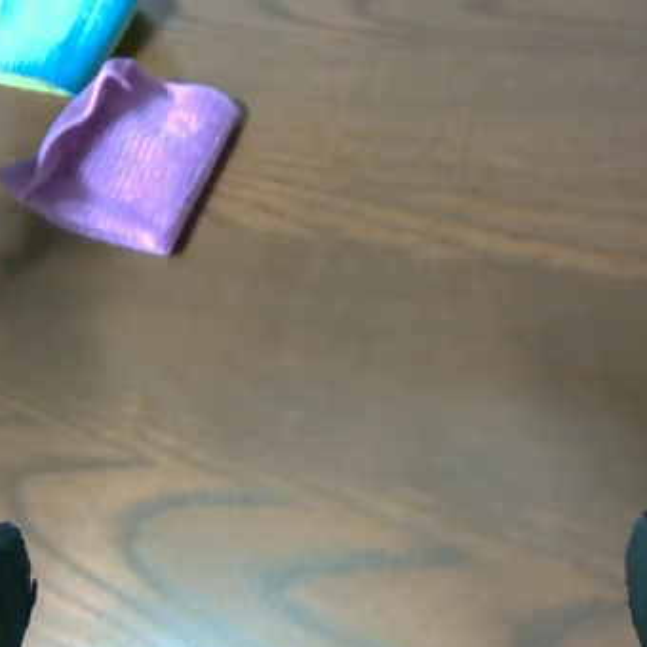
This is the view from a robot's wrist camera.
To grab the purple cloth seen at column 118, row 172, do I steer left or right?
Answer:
left
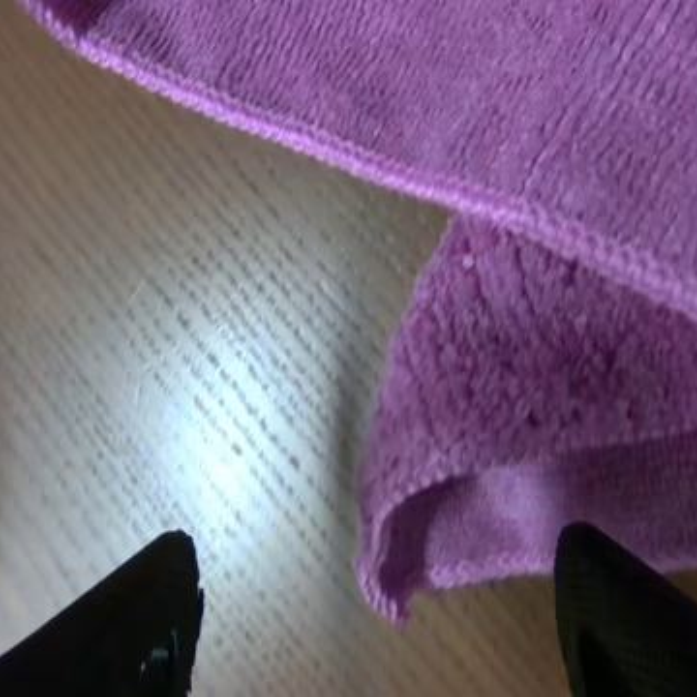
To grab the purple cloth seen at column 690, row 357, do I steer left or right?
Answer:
right
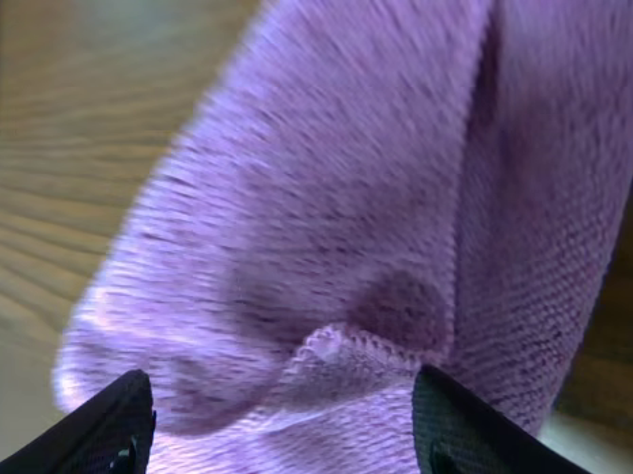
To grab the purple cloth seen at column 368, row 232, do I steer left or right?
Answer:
right
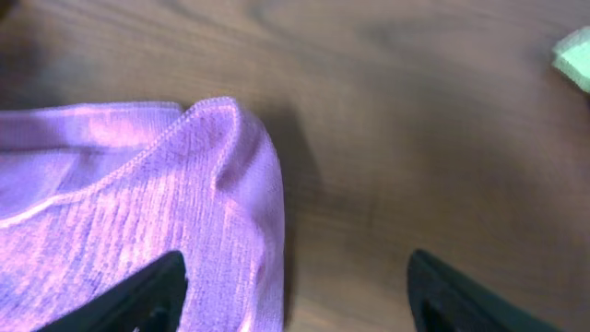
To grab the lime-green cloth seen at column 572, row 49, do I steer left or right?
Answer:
right
